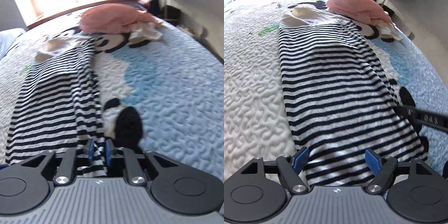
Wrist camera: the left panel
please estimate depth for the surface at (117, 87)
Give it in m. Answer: Somewhere near 0.223 m.
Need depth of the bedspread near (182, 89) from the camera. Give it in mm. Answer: 200 mm.
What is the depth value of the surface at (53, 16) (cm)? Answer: 108.5 cm, roughly.
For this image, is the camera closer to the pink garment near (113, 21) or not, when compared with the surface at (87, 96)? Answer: no
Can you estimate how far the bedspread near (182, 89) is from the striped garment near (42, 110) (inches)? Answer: approx 10.0 in
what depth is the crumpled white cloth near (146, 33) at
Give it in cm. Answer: Roughly 30.6 cm.
